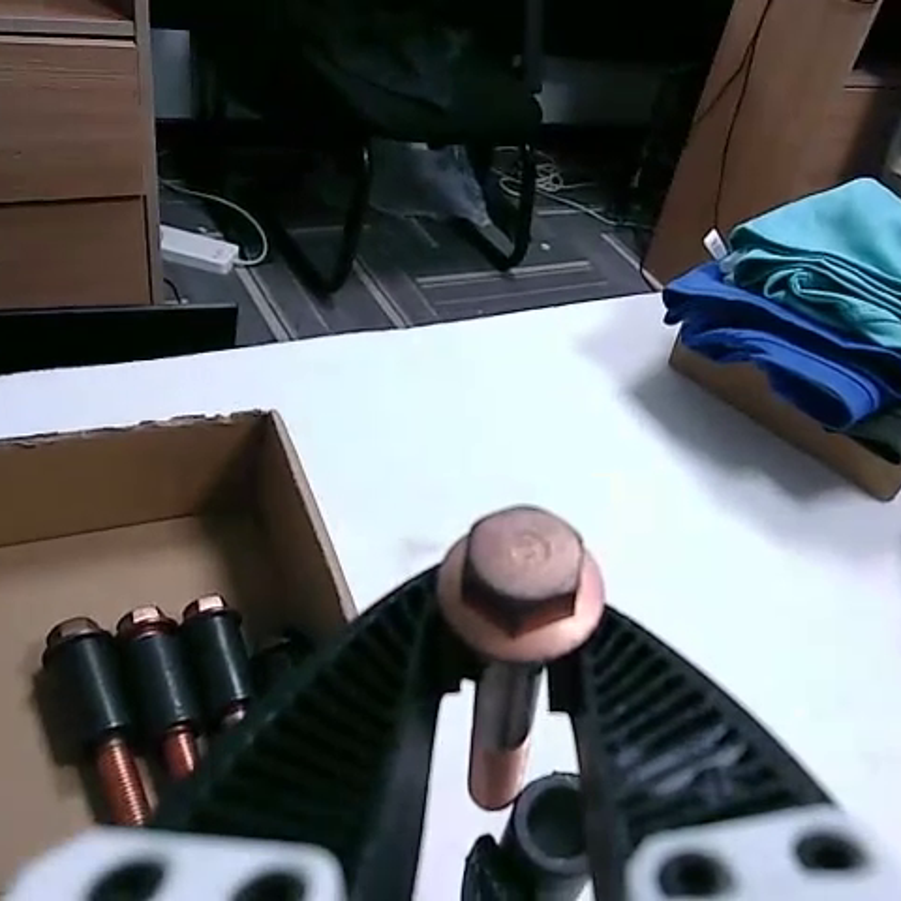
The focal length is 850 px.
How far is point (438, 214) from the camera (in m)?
1.555
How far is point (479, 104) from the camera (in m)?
1.266
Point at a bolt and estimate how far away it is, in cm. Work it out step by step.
Pixel: (522, 571)
Opposite edges: (512, 635), (532, 507)
Size in the image = √((532 - 512)² + (635 - 507)²) = 130 px
Real size ≈ 1.8 cm
Distance = focal length × real size / size in the image = 850 × 1.8 / 130 = 11.8 cm
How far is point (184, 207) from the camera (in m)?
1.371
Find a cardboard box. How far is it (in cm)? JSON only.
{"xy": [738, 383], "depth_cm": 45.5}
